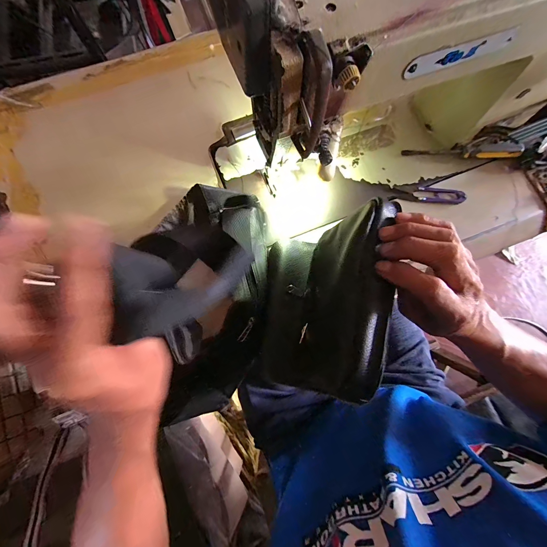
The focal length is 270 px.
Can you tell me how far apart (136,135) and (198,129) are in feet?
0.318

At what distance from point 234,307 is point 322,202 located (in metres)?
0.201

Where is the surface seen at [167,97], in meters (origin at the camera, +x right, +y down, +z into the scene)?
(-0.172, -0.284, 0.442)

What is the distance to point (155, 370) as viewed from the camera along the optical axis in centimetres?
18.5

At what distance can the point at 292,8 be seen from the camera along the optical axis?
19.3 centimetres

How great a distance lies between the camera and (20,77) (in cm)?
99.6

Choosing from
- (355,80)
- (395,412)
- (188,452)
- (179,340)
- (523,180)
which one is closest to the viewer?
(355,80)

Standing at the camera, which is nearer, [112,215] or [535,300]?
[112,215]

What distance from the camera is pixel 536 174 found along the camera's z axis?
0.411m

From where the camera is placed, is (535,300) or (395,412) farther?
(535,300)

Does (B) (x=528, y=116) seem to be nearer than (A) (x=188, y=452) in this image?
Yes

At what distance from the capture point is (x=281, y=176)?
0.404 m

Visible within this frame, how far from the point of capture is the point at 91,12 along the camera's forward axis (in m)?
1.534

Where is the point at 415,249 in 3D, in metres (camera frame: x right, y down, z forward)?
(0.107, -0.018, 0.206)

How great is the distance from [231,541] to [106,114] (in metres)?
0.940

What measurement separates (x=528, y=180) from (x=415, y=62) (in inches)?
12.81

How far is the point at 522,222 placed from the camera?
39.8 cm

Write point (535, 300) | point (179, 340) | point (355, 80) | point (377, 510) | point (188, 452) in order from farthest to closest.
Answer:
point (535, 300), point (188, 452), point (179, 340), point (377, 510), point (355, 80)

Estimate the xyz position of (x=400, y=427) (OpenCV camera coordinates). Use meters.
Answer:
(0.159, 0.192, 0.341)

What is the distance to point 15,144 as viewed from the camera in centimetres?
41.6

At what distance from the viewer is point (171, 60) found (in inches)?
17.63

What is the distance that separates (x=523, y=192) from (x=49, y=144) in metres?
0.713

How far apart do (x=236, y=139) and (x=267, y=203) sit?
0.119 m
